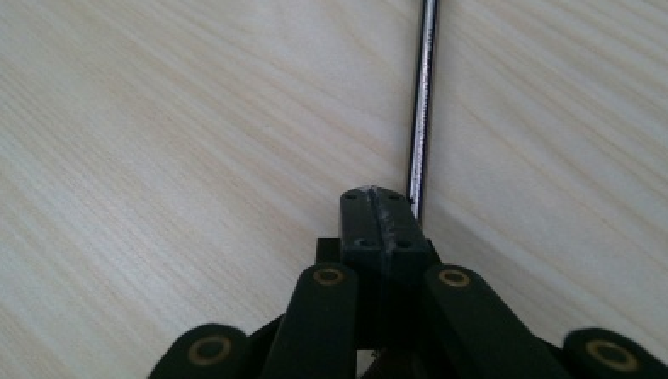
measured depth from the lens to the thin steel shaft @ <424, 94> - 12.2 centimetres.
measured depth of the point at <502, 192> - 11.8 centimetres.
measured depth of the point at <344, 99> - 12.6 centimetres.
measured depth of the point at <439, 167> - 12.1 centimetres.
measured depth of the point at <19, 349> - 11.9 centimetres.
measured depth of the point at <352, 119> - 12.5 centimetres.
